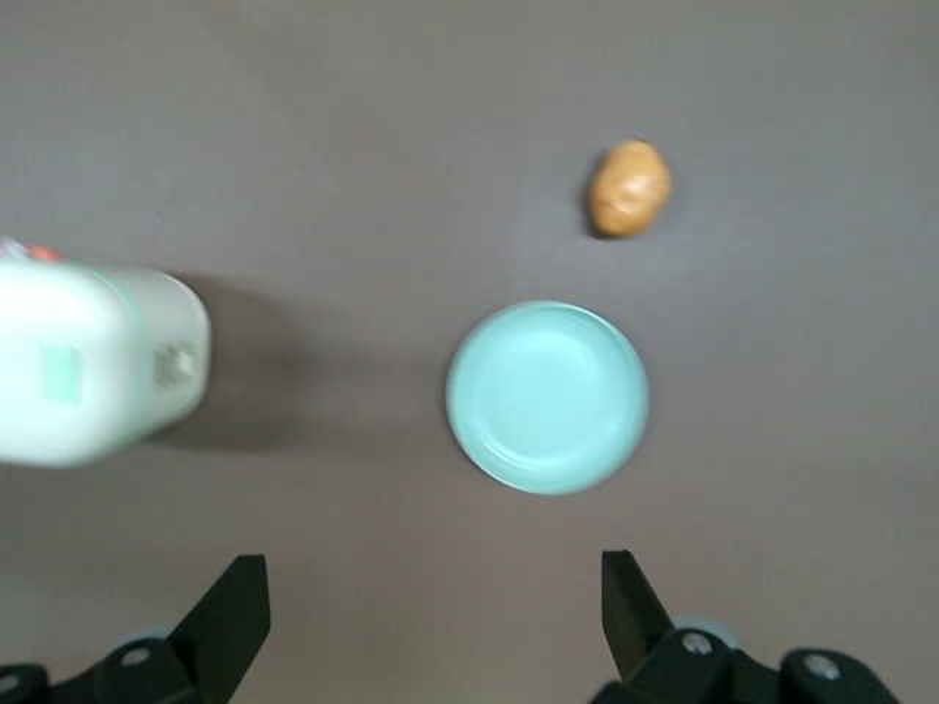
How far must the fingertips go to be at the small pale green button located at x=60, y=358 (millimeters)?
The small pale green button located at x=60, y=358 is 405 millimeters away.
